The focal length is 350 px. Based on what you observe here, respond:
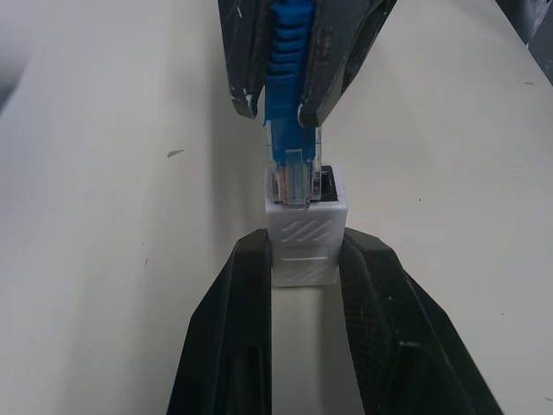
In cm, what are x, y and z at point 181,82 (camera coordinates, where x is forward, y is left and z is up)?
(15.9, 4.3, 5.7)

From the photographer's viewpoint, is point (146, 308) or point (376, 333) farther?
point (146, 308)

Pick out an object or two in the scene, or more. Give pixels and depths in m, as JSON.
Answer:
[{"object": "white coupler", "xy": [302, 233], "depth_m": 0.086}]

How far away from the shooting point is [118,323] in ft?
0.324

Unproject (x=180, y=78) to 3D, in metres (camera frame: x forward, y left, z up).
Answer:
(0.160, 0.045, 0.059)

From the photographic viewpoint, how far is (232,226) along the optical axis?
0.115 metres

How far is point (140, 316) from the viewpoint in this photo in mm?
100

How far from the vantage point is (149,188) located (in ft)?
0.411

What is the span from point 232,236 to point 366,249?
0.049 metres

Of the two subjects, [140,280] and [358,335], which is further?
[140,280]

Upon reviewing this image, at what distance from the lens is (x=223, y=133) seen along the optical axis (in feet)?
0.461

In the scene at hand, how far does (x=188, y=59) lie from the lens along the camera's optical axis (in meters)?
0.168

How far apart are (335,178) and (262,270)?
0.099 feet

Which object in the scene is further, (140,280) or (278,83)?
(140,280)

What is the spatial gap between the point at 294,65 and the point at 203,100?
99 mm

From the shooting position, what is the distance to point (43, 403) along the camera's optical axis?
88 mm

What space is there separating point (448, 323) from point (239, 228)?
70 millimetres

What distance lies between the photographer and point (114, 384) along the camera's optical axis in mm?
90
